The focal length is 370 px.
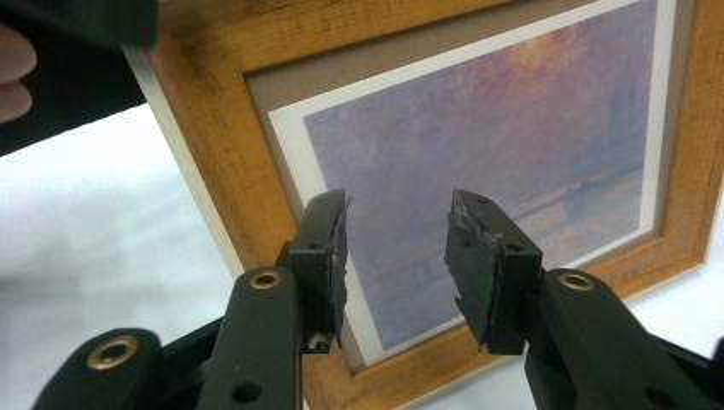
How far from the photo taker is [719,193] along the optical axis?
205mm

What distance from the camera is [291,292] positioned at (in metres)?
0.067

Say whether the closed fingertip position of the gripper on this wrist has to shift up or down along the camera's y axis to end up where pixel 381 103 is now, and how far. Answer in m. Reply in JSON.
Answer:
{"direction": "up", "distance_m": 0.043}

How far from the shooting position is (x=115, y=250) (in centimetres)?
28.7

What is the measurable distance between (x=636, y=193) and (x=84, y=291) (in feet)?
1.168

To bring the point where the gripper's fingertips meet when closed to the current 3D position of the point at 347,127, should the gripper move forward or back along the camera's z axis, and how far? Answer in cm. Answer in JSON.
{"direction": "forward", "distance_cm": 2.3}

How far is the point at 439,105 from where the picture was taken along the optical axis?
0.468 ft

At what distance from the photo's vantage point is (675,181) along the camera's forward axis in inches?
7.77

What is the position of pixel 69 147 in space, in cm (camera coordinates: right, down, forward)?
(-30.9, -6.0, 38.9)

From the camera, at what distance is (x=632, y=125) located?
17.5 cm

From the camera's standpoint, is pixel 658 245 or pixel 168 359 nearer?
pixel 168 359

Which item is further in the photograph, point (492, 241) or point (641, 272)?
point (641, 272)

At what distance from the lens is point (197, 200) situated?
4.93 inches

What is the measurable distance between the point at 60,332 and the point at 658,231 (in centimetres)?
37.7

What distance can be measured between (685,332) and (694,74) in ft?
0.455

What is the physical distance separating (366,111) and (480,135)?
51 millimetres

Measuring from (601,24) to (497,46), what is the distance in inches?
1.92

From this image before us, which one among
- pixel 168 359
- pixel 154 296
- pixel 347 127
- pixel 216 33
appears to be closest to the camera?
pixel 168 359

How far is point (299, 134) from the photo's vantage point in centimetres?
13.1

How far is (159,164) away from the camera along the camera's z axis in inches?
13.93

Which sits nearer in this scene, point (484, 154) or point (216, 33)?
point (216, 33)

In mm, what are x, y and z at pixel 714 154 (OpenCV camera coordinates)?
(187, -26, 195)

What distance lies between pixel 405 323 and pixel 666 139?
161 millimetres

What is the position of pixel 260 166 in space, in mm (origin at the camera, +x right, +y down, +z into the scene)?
(-35, -13, 129)

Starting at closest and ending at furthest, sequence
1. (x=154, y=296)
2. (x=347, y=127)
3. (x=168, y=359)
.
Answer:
1. (x=168, y=359)
2. (x=347, y=127)
3. (x=154, y=296)

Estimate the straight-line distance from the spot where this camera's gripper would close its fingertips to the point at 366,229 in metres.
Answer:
0.043

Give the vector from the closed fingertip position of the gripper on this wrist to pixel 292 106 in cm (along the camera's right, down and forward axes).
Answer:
(-3.2, -4.0, 1.4)
